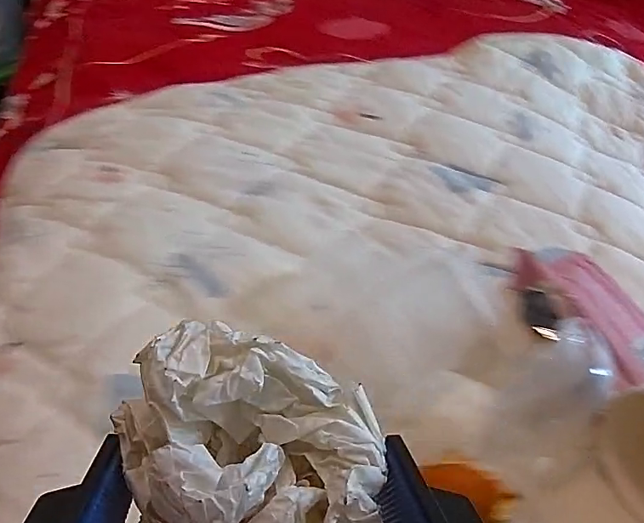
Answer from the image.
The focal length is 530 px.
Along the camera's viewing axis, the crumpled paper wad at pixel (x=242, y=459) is 0.11 m out.
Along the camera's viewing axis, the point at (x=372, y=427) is 0.12 m out.
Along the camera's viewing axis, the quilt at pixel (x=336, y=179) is 0.38 m out.
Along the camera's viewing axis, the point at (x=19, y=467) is 0.20 m out.
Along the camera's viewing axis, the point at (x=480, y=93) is 0.48 m out.
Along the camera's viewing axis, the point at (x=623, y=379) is 0.23 m out.
